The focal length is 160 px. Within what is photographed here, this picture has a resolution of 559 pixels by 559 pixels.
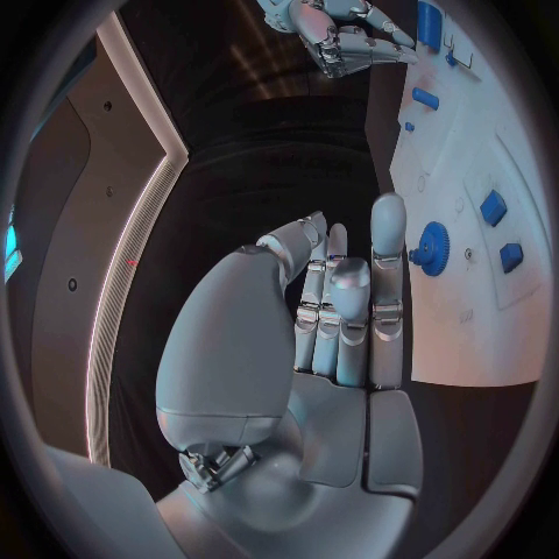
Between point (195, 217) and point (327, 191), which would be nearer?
point (327, 191)

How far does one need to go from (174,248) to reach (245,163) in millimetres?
688

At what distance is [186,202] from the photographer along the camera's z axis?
104.4 centimetres

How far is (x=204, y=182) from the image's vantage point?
1079 millimetres

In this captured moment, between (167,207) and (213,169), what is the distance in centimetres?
49.6

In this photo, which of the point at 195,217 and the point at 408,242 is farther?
the point at 195,217

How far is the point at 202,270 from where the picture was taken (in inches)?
29.45

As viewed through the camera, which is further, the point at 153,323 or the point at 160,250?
the point at 160,250

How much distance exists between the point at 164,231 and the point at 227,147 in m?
0.831

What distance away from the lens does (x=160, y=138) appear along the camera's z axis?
1095 mm

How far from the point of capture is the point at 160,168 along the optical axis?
1121 millimetres

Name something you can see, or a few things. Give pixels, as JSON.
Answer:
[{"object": "knob", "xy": [433, 248]}]

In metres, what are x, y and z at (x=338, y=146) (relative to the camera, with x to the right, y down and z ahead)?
(0.384, -0.726, 0.877)

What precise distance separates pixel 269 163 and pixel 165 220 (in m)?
0.889

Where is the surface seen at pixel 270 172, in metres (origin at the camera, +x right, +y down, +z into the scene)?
(-0.066, -0.537, 0.897)

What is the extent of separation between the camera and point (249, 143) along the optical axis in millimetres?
1134

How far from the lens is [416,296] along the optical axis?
211 mm

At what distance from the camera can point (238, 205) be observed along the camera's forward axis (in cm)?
85.6
